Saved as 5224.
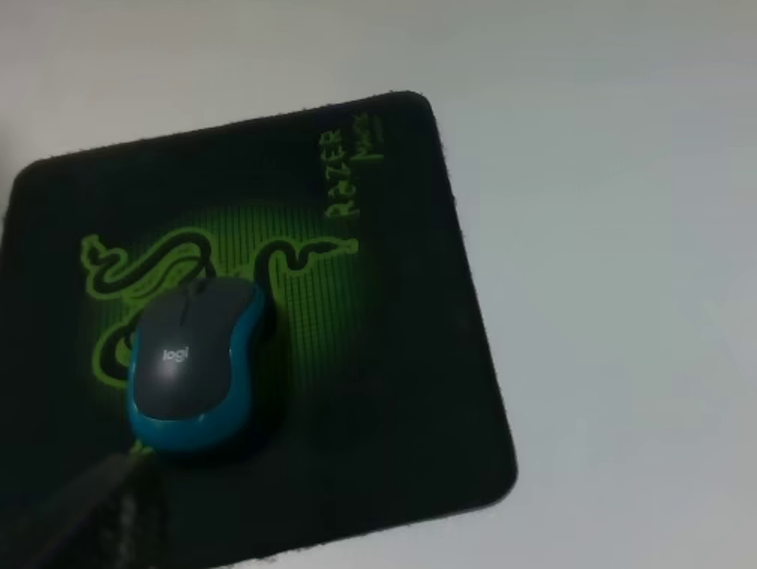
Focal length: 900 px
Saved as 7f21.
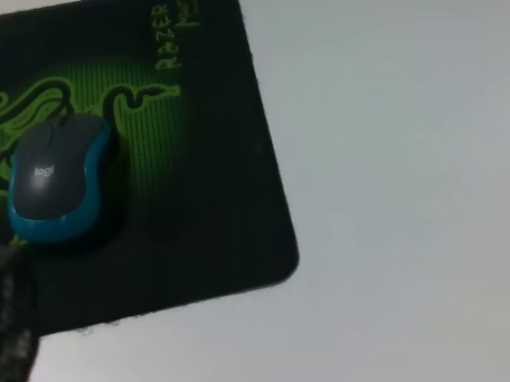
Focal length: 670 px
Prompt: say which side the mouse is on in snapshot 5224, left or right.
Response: left

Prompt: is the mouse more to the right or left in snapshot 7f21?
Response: left

